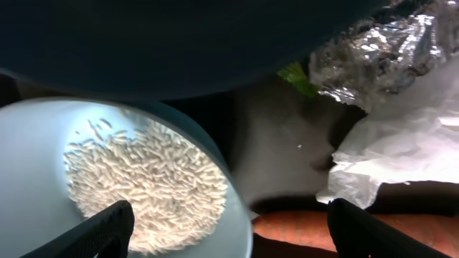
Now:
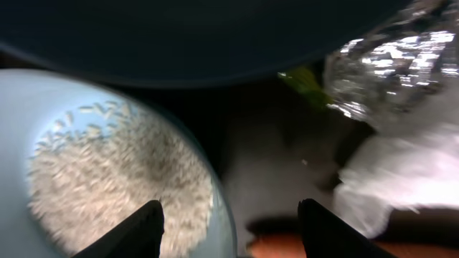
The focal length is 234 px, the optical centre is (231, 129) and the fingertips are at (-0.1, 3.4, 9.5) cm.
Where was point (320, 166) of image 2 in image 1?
[315, 149]
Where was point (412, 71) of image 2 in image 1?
[398, 54]
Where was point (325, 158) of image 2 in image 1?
[320, 141]
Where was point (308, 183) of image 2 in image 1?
[304, 165]
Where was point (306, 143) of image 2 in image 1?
[301, 129]
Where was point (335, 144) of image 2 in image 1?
[328, 128]
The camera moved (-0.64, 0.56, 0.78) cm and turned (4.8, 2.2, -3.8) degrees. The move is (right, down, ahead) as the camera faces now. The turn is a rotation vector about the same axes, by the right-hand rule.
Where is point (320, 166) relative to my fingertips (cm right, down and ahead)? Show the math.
Match in image 1: (315, 149)
Lens distortion: small
Corrected for the turn = (315, 149) rotated by (-4.8, -2.2, 3.8) degrees = (304, 174)
Shift in x = 304 - 320 = -16 px
Pixels from centre = 304 - 231 = 73 px
Depth = (focal length * move right - pixels from centre * move ahead) / shift = (234 * (-0.64) - 73 * 0.78) / (-16) = (-149.76 - 56.94) / (-16) = -206.7 / (-16) = 12.9 cm
Right of the camera = (x - centre x) * depth / focal length = (320 - 231) * 12.9 / 234 = 4.9 cm
Down from the camera = (y - centre y) * depth / focal length = (166 - 129) * 12.9 / 234 = 2.0 cm
Offset = (right, down, depth) - fingertips = (4.9, 2.0, 12.9) - (-0.1, 3.4, 9.5) = (5.0, -1.4, 3.4) cm
Between the fingers? no
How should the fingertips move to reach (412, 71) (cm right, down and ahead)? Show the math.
Match in image 1: (398, 54)
Lens distortion: small
Corrected for the turn = (398, 54) rotated by (-4.8, -2.2, 3.8) degrees = (385, 87)
Shift in x = 385 - 412 = -27 px
Pixels from centre = 385 - 231 = 154 px
Depth = (focal length * move right - pixels from centre * move ahead) / shift = (234 * (-0.64) - 154 * 0.78) / (-27) = (-149.76 - 120.12) / (-27) = -269.88 / (-27) = 10.0 cm
Right of the camera ≈ 7.9 cm
Down from the camera ≈ -2.5 cm
Offset = (right, down, depth) - fingertips = (7.9, -2.5, 10.0) - (-0.1, 3.4, 9.5) = (8.0, -5.9, 0.5) cm
Between the fingers? no
